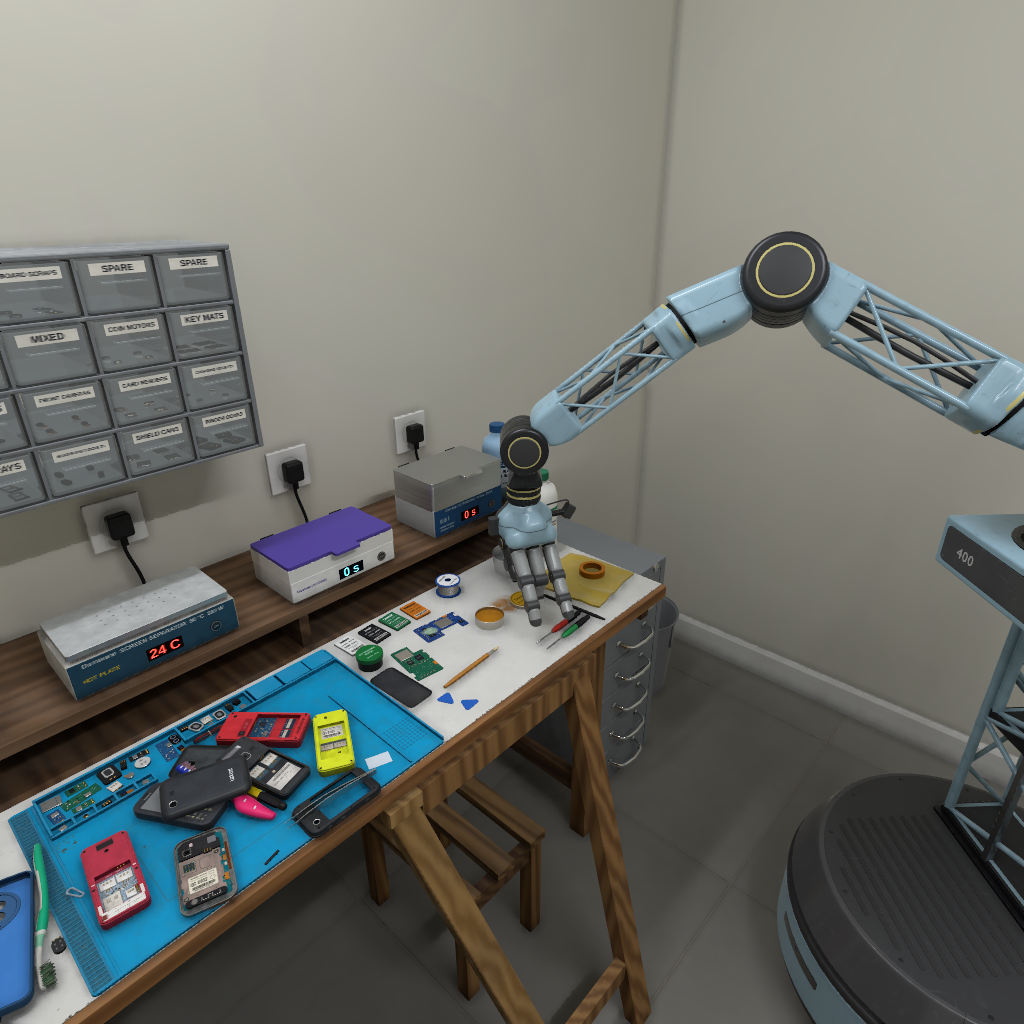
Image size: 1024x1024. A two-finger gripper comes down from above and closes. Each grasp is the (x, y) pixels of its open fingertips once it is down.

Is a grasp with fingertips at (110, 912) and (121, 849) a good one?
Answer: No

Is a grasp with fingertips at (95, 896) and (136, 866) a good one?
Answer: No

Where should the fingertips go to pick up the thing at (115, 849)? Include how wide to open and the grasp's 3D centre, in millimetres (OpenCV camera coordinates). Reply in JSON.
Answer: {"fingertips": [[77, 900], [151, 860]], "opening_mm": 74, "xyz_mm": [-439, 408, 744]}

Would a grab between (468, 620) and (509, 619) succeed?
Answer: Yes

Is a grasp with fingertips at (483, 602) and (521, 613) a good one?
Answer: No

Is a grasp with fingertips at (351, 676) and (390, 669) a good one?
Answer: No

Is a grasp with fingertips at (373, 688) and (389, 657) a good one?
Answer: No

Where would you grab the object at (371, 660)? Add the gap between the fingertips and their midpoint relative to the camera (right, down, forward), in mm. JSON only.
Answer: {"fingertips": [[350, 665], [389, 659]], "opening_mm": 62, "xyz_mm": [-230, 243, 1085]}

